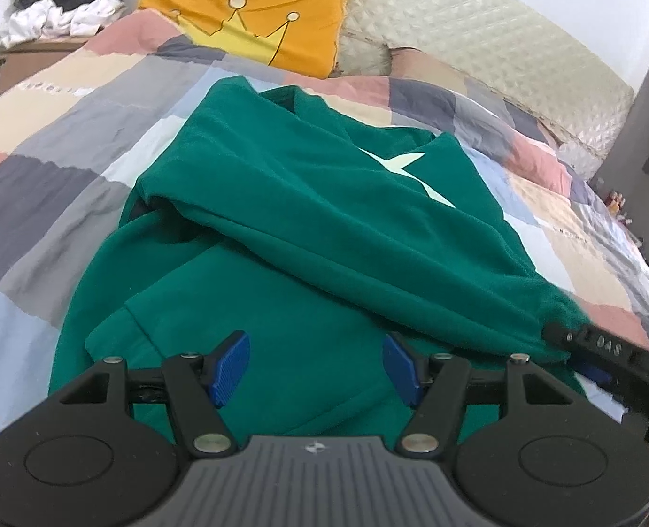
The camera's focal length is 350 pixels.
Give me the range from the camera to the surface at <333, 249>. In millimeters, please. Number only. 249
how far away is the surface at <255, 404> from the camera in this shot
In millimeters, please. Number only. 184
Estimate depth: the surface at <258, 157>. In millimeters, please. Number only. 294
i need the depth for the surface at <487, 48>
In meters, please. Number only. 0.905
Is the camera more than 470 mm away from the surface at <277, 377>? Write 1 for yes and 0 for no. 0
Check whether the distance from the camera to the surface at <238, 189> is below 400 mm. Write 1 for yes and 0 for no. 1
